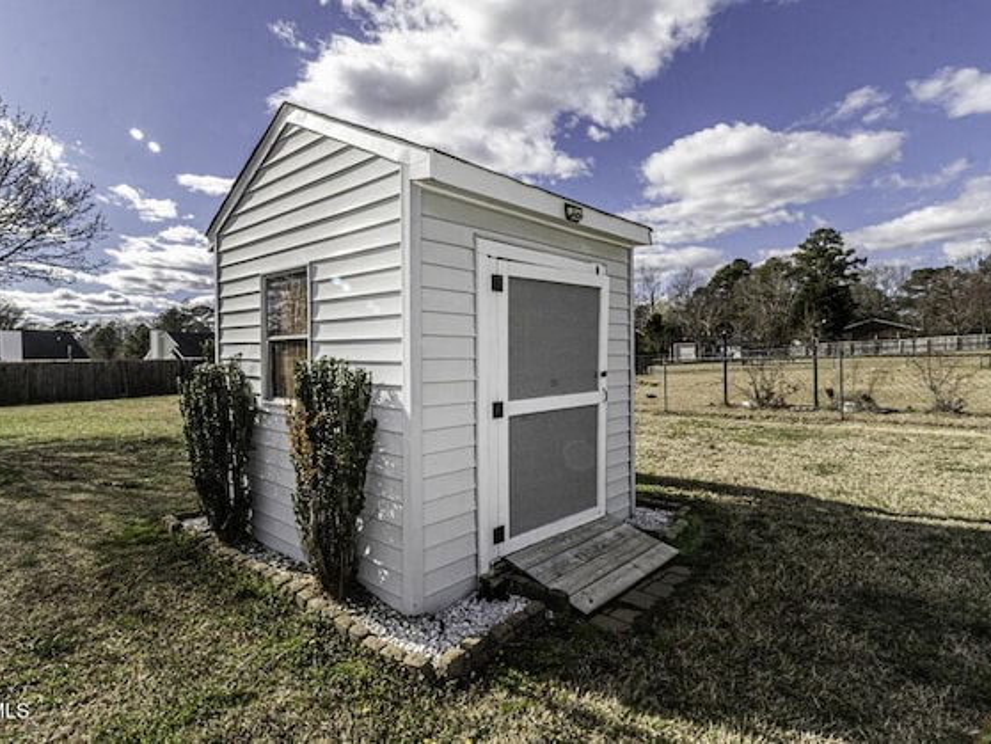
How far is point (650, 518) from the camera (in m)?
4.559
